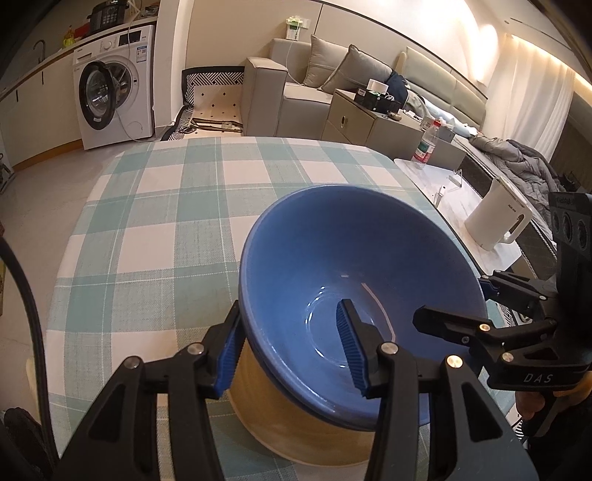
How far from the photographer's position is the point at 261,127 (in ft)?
4.08

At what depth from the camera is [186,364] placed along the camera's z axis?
0.212ft

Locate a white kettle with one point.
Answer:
(496, 218)

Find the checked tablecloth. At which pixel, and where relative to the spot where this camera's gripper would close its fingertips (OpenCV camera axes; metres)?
(155, 207), offset (-0.198, -0.090, 0.149)

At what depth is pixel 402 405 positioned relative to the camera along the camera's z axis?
48 millimetres

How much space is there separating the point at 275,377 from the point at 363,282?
0.430ft

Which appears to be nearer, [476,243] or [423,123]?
[476,243]

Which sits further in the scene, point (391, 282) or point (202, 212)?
point (202, 212)

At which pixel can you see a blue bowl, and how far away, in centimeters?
[363, 266], 19.0 centimeters

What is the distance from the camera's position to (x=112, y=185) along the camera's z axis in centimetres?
28.8

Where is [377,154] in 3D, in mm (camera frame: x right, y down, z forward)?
(224, -243, 545)

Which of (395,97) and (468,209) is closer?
(468,209)

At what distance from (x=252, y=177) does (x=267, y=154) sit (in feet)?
0.29

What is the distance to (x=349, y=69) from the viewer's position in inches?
46.41

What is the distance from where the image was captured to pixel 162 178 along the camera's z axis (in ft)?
1.05

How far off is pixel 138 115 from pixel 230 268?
1524 mm

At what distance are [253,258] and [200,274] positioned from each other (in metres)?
0.14

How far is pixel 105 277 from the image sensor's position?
0.20 m

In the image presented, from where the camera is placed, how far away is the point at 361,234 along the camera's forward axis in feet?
0.61

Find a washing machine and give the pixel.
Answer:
(111, 92)

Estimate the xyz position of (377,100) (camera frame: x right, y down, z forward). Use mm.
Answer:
(329, -572, 721)

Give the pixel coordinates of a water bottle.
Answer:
[425,144]
